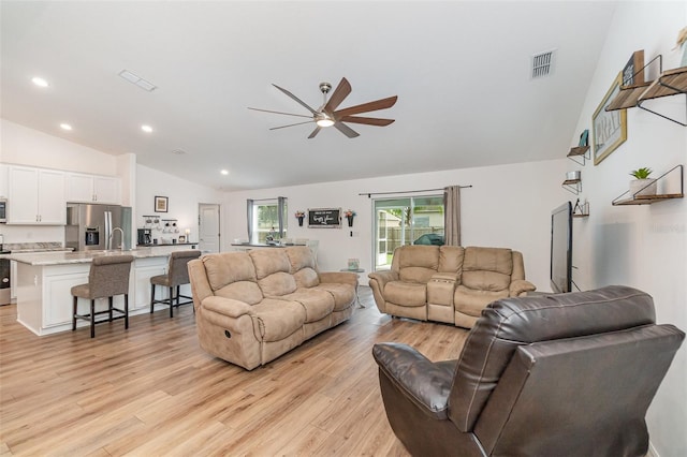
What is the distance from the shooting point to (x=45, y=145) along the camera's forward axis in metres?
5.86

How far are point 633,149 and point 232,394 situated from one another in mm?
3468

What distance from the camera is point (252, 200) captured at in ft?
28.8

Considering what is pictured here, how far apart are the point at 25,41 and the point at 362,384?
5.08 m

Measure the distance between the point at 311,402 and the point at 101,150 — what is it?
7.29 m

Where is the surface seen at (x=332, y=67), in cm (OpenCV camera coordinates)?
(-12, -175, 322)

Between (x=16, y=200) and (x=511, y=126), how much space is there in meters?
8.26

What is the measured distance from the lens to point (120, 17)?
9.28 feet

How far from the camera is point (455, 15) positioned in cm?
251

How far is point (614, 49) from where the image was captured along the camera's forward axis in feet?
8.13

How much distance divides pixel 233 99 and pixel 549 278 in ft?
19.2

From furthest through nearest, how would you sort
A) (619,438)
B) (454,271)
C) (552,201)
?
(552,201), (454,271), (619,438)

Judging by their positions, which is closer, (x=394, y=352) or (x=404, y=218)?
(x=394, y=352)

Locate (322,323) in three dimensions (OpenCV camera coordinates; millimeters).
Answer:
(-248, 1125, 3521)

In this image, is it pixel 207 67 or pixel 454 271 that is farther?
pixel 454 271

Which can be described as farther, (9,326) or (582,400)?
(9,326)

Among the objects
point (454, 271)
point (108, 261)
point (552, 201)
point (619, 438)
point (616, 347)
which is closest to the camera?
point (616, 347)

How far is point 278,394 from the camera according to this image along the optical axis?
7.68 feet

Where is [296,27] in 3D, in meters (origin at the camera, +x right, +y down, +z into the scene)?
(-0.43, -1.85, 2.74)

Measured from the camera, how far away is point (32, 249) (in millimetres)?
5473

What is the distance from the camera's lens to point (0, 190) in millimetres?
5090

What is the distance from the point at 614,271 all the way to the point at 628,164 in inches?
34.6

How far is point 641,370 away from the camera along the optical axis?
1.10 meters
